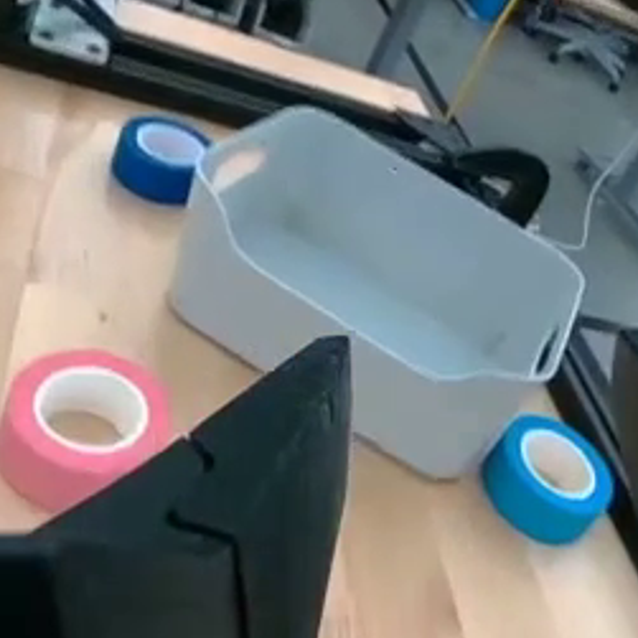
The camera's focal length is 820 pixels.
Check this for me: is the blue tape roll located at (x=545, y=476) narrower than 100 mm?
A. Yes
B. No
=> A. Yes
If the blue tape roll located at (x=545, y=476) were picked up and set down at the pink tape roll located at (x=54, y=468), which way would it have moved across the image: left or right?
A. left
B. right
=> A. left
